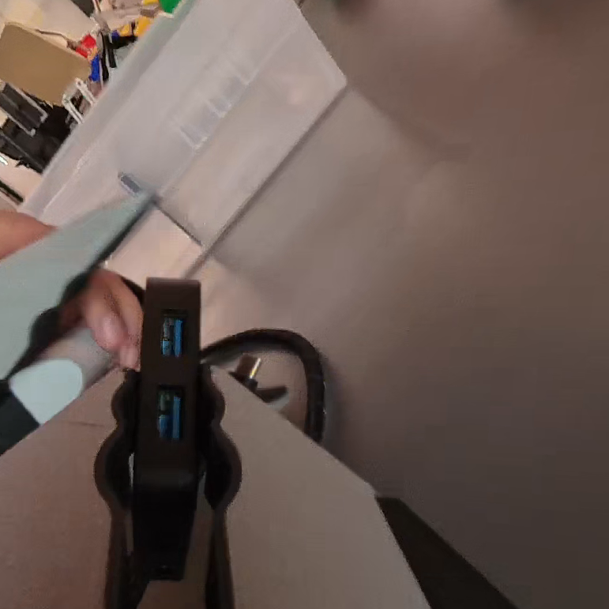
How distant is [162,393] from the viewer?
125 mm

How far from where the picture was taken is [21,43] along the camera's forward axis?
1.69m

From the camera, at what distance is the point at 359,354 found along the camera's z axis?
255 millimetres

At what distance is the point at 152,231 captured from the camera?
21.02 inches

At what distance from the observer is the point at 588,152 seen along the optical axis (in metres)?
0.24

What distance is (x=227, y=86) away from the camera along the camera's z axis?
41.6 centimetres
